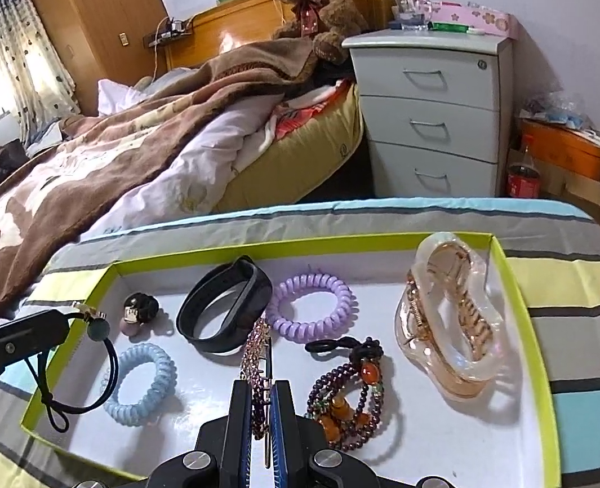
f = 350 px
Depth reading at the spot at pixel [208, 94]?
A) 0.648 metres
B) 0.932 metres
B
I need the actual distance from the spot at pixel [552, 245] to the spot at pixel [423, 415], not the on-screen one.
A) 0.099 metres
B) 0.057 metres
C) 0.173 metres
C
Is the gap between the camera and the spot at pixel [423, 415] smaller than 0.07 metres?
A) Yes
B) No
B
